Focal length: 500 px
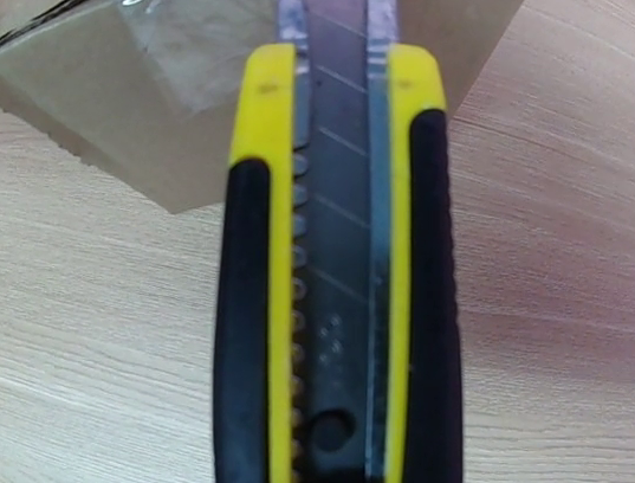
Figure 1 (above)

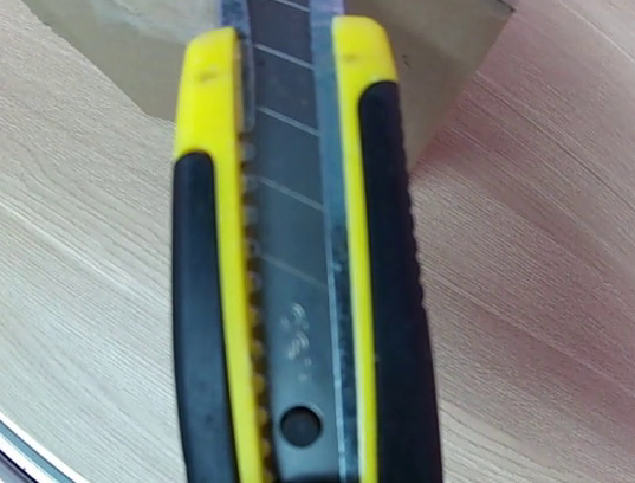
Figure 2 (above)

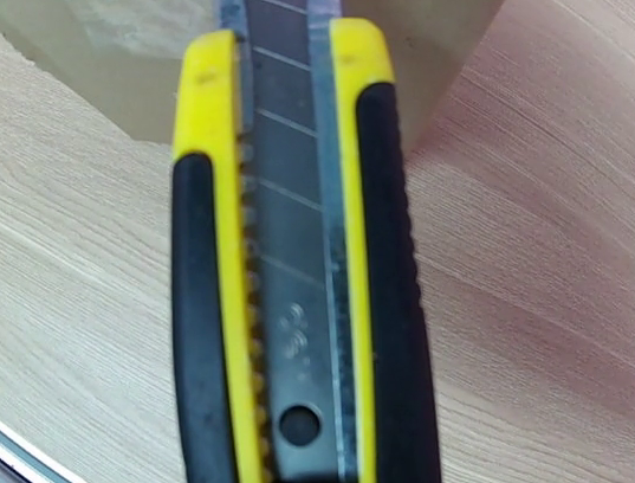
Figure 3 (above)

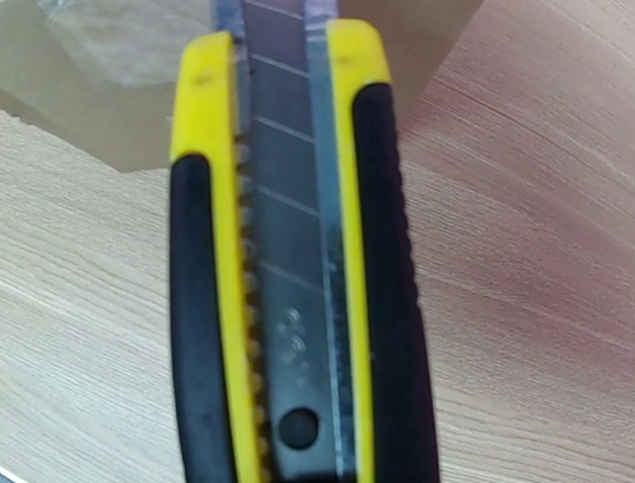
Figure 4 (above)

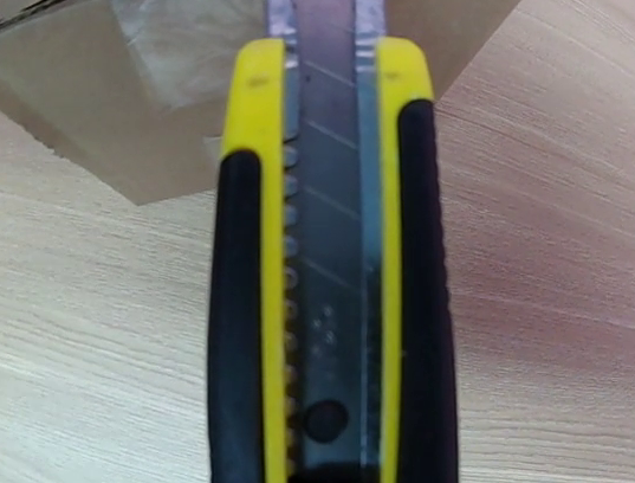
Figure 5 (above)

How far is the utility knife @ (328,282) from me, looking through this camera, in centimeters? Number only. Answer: 6.6
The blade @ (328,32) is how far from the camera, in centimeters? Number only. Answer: 7.5
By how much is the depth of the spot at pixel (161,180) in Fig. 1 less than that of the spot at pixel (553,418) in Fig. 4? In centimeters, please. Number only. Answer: 5.4
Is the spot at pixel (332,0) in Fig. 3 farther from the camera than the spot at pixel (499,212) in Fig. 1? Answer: No.
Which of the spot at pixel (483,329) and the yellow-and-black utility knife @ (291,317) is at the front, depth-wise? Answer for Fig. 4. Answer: yellow-and-black utility knife @ (291,317)
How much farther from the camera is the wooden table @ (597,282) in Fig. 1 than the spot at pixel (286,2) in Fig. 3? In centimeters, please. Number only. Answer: 16.0
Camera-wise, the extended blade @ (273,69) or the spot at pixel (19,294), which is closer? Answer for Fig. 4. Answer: extended blade @ (273,69)
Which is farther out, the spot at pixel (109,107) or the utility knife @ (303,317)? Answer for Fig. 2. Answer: spot at pixel (109,107)
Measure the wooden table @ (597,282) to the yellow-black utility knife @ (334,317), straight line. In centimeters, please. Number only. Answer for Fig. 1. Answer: 22.7
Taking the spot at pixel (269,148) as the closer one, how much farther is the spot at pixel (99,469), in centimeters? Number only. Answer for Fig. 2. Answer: 15.4
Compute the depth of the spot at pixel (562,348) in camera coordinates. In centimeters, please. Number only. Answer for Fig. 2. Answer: 23.0
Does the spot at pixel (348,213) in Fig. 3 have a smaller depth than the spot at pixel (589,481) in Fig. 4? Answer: Yes.
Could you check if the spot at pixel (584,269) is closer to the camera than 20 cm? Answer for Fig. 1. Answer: No.
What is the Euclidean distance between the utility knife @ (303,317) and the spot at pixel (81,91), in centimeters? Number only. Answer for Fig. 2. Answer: 23.7
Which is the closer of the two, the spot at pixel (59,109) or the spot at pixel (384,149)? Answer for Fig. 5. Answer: spot at pixel (384,149)
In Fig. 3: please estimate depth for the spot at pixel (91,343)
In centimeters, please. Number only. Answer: 23.0
